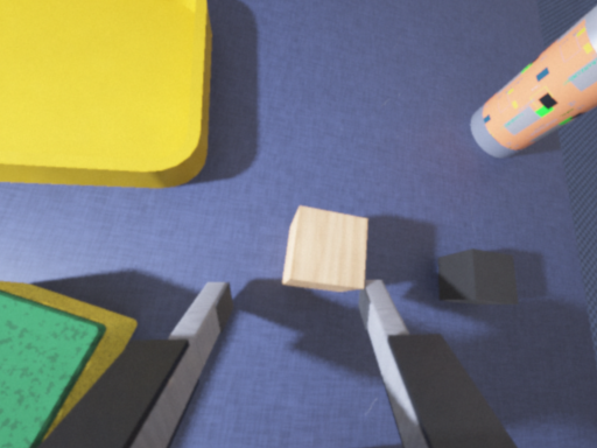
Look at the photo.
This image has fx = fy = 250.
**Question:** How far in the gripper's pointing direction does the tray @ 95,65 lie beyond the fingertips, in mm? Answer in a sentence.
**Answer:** Only counting the approach direction, the tray @ 95,65 is forward of the fingertip plane by 89 mm.

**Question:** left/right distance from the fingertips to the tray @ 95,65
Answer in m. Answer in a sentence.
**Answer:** Centering the tool tip on the tray @ 95,65 calls for a sideways translation of 0.15 m left.

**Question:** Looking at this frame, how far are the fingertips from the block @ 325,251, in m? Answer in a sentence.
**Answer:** The Euclidean distance from the gripper fingertips to the block @ 325,251 is 0.04 m.

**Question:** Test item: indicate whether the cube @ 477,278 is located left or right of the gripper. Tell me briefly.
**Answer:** The cube @ 477,278 lies to the gripper's right.

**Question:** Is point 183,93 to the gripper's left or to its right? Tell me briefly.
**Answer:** Relative to my fingers, point 183,93 is on my left.

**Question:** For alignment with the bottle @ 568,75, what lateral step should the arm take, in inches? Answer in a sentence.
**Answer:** The lateral move that lines the hand up with the bottle @ 568,75 is 8 in right.

